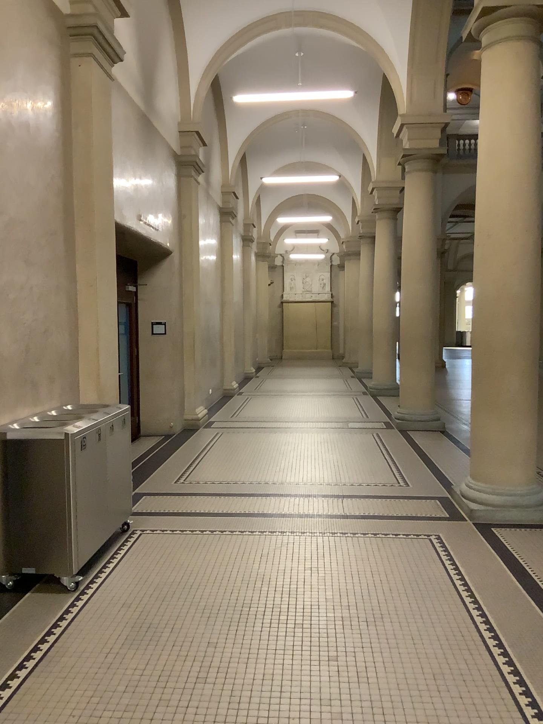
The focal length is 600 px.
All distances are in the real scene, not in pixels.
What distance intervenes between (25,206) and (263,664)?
10.8 feet

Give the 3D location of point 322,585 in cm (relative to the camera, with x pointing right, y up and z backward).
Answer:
(32, -143, -373)

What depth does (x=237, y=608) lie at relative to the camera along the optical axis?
11.3ft

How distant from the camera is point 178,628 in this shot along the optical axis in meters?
3.23

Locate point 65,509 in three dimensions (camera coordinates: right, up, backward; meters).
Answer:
(-1.25, -0.94, -3.66)

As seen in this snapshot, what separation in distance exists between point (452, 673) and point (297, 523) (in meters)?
2.13

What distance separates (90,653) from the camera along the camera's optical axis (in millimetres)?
2994

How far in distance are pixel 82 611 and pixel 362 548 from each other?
1940 millimetres

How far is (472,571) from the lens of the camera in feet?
12.8

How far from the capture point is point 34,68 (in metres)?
4.22

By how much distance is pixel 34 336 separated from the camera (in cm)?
437

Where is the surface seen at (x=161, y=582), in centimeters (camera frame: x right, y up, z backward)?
(-68, -143, -378)

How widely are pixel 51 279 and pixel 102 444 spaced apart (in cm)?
141

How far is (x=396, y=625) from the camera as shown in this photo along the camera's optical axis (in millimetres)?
3234

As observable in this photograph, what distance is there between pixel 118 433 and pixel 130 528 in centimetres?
89

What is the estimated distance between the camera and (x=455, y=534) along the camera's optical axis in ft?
14.9

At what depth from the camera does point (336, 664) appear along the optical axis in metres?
2.88
